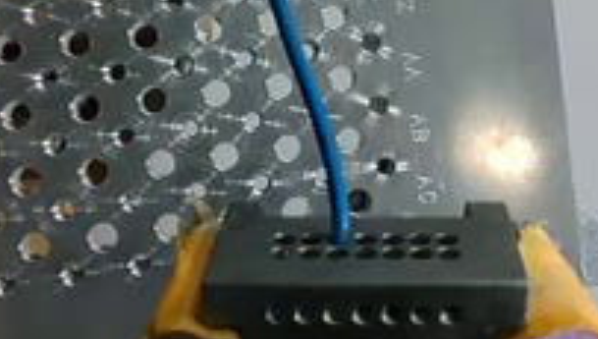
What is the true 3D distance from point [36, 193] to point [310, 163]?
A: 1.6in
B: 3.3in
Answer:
B
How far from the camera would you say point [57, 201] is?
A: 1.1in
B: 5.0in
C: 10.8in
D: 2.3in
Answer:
C
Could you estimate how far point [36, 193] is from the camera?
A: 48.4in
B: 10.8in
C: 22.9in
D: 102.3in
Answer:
B
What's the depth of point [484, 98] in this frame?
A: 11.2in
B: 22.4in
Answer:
A
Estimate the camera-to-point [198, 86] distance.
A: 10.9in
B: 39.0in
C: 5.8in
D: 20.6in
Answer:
A
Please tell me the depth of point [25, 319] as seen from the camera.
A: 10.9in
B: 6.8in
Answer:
A
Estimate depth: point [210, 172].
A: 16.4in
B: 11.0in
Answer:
B
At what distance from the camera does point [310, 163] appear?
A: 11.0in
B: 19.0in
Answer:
A
